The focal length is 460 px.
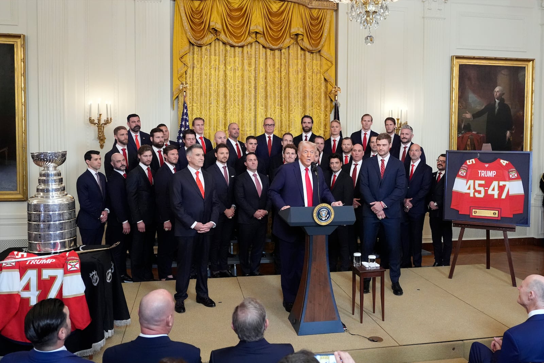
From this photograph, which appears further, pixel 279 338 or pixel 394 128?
pixel 394 128

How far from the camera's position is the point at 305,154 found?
178 inches

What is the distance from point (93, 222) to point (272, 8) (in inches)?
192

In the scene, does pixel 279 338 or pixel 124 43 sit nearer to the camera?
pixel 279 338

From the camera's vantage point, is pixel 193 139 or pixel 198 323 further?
pixel 193 139

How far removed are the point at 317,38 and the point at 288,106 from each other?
53.2 inches

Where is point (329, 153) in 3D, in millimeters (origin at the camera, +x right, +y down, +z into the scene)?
(865, -423, 6895)

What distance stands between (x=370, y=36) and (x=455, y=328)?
3186mm

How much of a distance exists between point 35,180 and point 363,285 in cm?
569

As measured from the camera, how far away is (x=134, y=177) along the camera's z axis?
566 centimetres

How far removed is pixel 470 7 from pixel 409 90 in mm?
2061

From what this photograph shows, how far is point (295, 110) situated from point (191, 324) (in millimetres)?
5044

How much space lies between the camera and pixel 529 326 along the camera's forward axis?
9.18ft

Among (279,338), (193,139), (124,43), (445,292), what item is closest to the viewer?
(279,338)

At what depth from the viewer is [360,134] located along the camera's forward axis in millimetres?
7473

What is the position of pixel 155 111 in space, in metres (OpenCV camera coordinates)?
(-1.98, -1.19, 7.73)

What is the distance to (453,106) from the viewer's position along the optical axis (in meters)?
8.79

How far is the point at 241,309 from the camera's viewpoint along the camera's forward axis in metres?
2.40

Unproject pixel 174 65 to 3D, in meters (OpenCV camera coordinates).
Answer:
(-1.67, -1.99, 7.81)

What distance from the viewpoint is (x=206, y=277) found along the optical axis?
4.87 metres

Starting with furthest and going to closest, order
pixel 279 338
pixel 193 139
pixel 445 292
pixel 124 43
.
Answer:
pixel 124 43 → pixel 193 139 → pixel 445 292 → pixel 279 338

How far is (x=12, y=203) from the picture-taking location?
24.3 ft

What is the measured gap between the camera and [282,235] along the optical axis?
4.68 m
